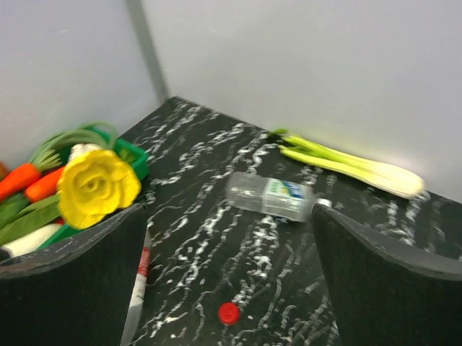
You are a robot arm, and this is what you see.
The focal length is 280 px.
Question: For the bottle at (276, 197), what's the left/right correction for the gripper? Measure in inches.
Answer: Best guess: 3.3in right.

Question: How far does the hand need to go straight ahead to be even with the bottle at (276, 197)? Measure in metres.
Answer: Approximately 0.230m.

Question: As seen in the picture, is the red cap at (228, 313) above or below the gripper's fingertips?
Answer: In the picture, the red cap at (228, 313) is below the gripper's fingertips.

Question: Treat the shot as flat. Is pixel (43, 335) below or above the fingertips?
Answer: In the shot, pixel (43, 335) is below the fingertips.

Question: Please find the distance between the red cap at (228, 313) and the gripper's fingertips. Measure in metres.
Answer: Something like 0.369m.

